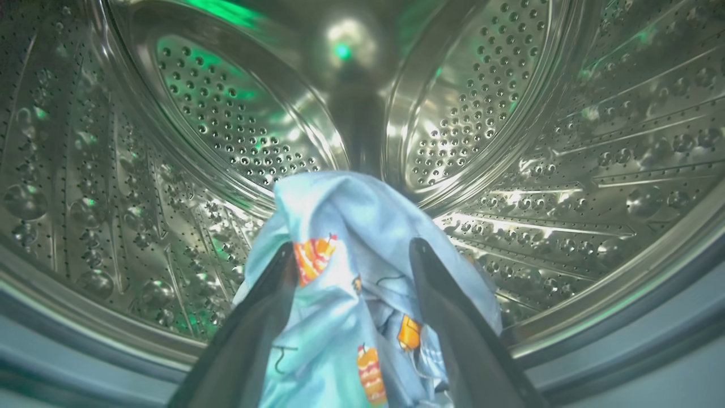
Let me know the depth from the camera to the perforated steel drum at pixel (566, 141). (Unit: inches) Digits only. 12.3
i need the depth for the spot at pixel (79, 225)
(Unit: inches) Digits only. 8.9
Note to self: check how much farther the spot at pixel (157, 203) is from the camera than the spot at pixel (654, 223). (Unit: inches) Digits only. 3.8
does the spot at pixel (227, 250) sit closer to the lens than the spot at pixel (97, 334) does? nope
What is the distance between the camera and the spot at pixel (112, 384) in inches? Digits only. 4.9
